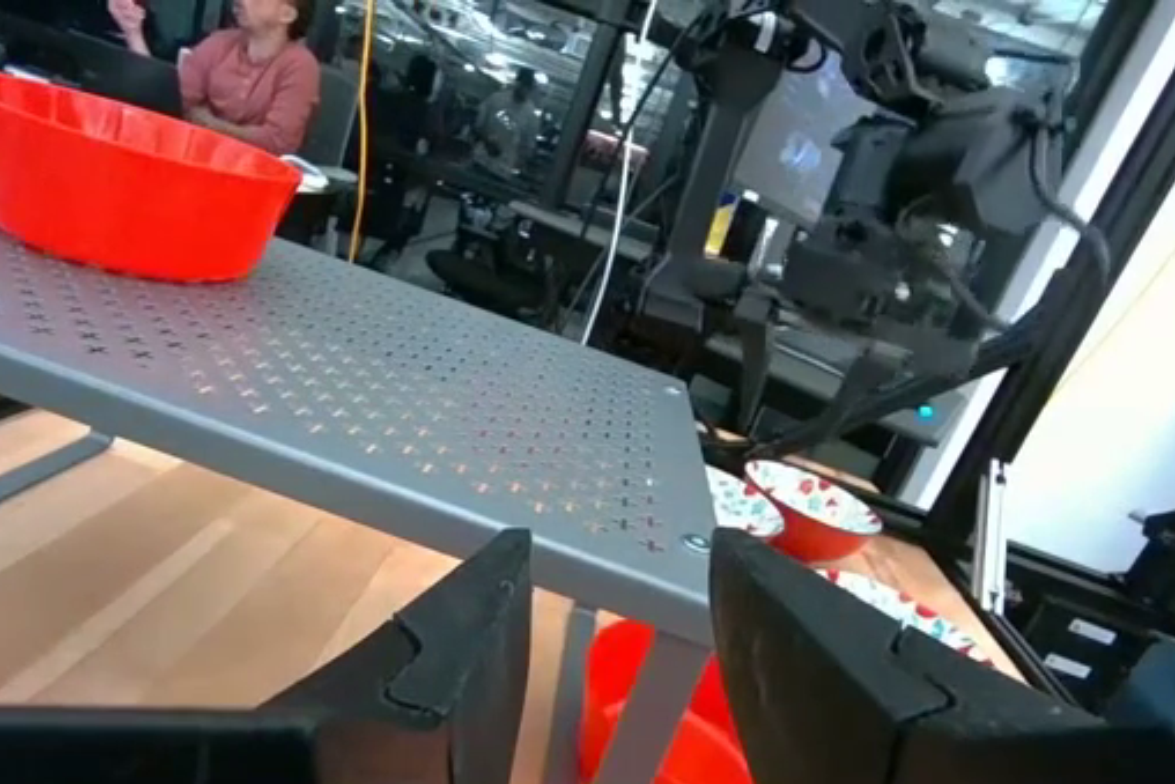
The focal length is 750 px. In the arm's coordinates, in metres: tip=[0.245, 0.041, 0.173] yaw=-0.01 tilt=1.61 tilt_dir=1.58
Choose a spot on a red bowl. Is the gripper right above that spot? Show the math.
Red bowl: at (713, 766)
Spot straight below the gripper: (534, 755)
Offset right in the image: about 0.124 m
Offset up in the image: about 0.177 m
Image right, in the arm's axes = (cos(yaw), sin(yaw)) = (cos(-0.01), sin(-0.01)) = (1.000, -0.010)
Image up, in the arm's axes = (-sin(yaw), cos(yaw)) = (0.010, 1.000)
Move = offset right * image right + offset up * image up = 0.124 * (1.000, -0.010) + 0.177 * (0.010, 1.000) = (0.126, 0.176) m
Target = tip + move = (0.245, 0.041) + (0.126, 0.176) = (0.371, 0.217) m
Distance to move = sqrt(0.126^2 + 0.176^2) = 0.216 m
Lined up (within 0.02 m)? 0.216 >= 0.02, so no
